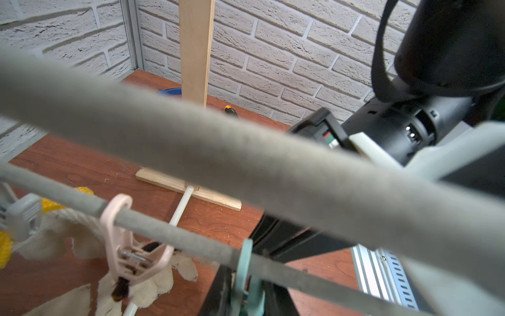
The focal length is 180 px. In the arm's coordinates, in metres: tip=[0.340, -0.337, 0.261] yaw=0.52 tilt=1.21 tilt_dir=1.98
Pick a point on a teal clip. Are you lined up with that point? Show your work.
Teal clip: at (248, 301)
Spot straight below the gripper: (248, 263)
Offset right in the image ~ -0.003 m
Offset up in the image ~ -0.016 m
Image right, in the arm's axes = (cos(yaw), sin(yaw)) = (cos(0.52), sin(0.52)) = (0.868, 0.497)
Image up, in the arm's axes = (-sin(yaw), cos(yaw)) = (-0.497, 0.868)
Move = offset right * image right + offset up * image up = -0.003 * (0.868, 0.497) + (-0.016) * (-0.497, 0.868) = (0.005, -0.015) m
New position = tip + move = (0.340, -0.337) + (0.005, -0.015) = (0.345, -0.352) m
Distance to move = sqrt(0.005**2 + (-0.015)**2) = 0.016 m
Lined up (within 0.02 m)? 0.016 < 0.02, so yes
